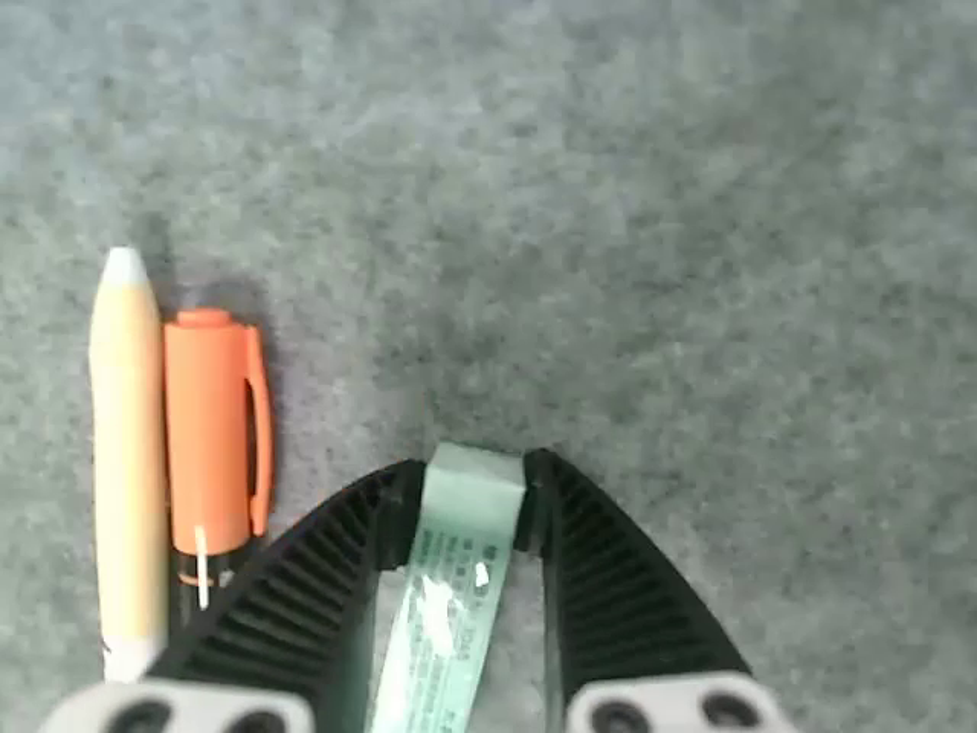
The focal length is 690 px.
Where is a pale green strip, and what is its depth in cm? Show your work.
Location: (449, 594)
Edges: (404, 586), (497, 606)
Apparent size = sqrt((497 - 404)^2 + (606 - 586)^2) = 95 px
Physical size ≈ 1.6 cm
Depth = focal length * physical size / apparent size = 690 * 1.6 / 95 = 11.6 cm
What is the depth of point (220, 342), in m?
0.11
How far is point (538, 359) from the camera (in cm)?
11.7
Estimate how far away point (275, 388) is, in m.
0.12
